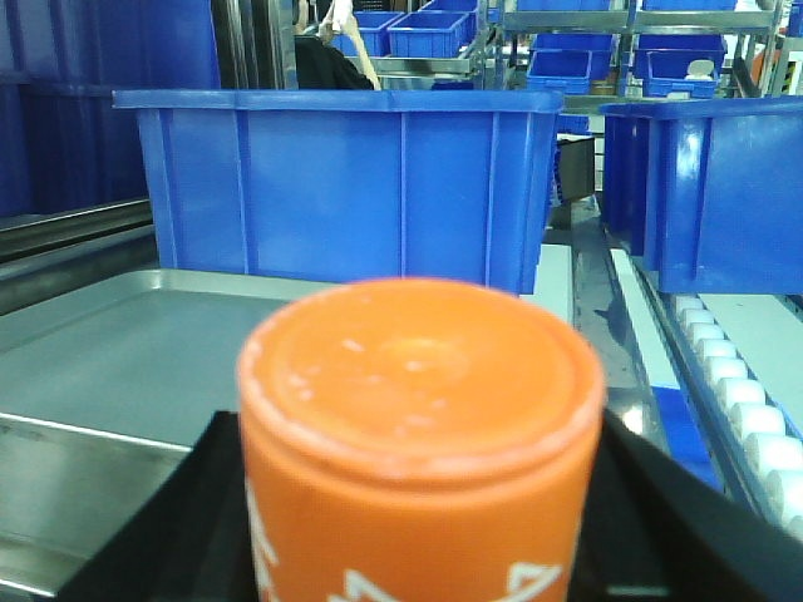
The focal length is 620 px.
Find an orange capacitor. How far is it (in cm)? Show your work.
Pixel: (420, 415)
Opposite edges: (242, 440), (599, 440)
Apparent size = 599 − 242 = 357 px
Real size ≈ 4.6 cm
Distance = focal length × real size ÷ apparent size = 620 × 4.6 ÷ 357 = 8.0 cm
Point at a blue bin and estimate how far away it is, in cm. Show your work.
Pixel: (340, 188)
Opposite edges: (148, 187), (546, 192)
Apparent size = √((546 − 148)² + (192 − 187)²) = 398 px
Real size ≈ 33.5 cm
Distance = focal length × real size ÷ apparent size = 620 × 33.5 ÷ 398 = 52.2 cm
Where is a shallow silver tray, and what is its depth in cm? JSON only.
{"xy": [127, 340], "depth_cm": 42.9}
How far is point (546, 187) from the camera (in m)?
0.49
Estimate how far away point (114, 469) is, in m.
0.27
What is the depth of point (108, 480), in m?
0.27
